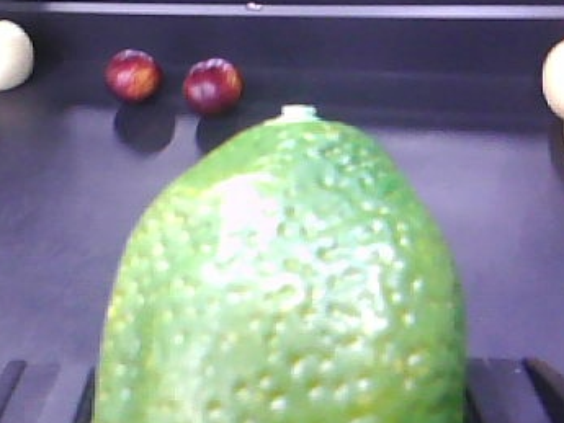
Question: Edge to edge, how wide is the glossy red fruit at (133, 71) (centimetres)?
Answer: ~5.8 centimetres

